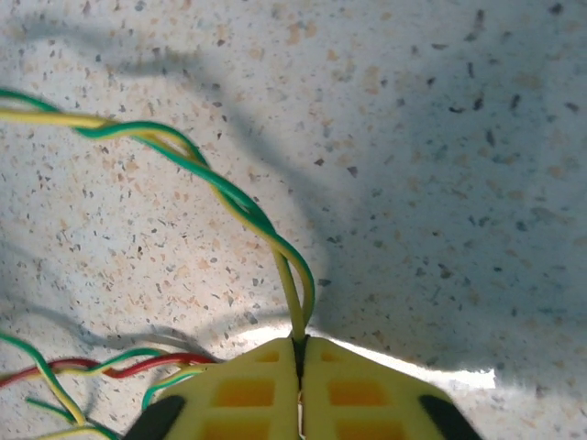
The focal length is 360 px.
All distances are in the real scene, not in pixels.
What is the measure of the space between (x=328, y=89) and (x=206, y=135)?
0.036 m

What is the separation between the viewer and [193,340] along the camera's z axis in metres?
0.122

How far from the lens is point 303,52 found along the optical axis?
82 millimetres

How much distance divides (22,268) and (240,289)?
108mm

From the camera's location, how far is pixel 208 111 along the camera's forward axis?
9.6 cm

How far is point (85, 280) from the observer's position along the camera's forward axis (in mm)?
136

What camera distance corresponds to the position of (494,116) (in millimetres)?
71

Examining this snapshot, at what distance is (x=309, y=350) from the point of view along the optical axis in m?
0.082

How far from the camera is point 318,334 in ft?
0.334

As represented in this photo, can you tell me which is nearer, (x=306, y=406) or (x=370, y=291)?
(x=306, y=406)

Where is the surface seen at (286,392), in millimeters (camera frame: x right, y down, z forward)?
(-1, 31, 65)

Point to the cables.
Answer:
[249,211]

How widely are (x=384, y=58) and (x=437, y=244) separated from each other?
0.140 ft

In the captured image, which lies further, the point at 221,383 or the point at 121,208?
the point at 121,208

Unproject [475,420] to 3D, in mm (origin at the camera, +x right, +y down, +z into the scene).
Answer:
(46, 50, 91)

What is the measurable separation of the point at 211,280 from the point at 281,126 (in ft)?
0.172

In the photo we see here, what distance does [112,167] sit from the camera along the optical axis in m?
0.115

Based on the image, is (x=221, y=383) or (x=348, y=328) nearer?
(x=221, y=383)
